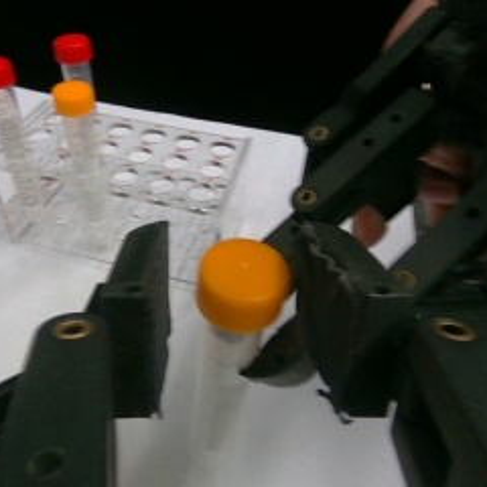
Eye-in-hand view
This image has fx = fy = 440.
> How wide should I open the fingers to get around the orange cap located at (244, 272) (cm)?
I'd say 2.1 cm.
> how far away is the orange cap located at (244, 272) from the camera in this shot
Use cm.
10.0 cm from the camera.
